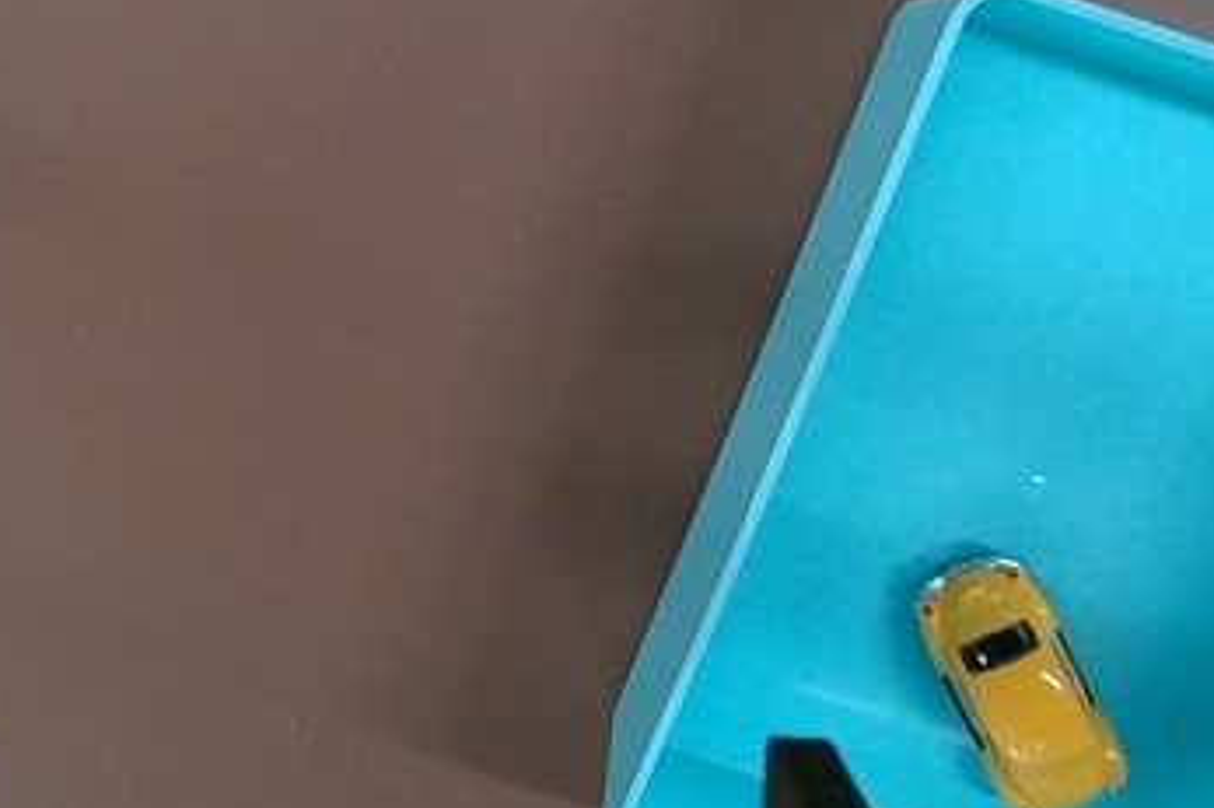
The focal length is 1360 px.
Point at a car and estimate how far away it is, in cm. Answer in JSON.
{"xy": [1019, 690], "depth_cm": 47.7}
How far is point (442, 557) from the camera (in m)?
0.519
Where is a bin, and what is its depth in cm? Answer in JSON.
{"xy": [774, 445], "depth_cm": 39.4}
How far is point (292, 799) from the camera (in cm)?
55.3
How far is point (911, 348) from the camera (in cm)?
48.3
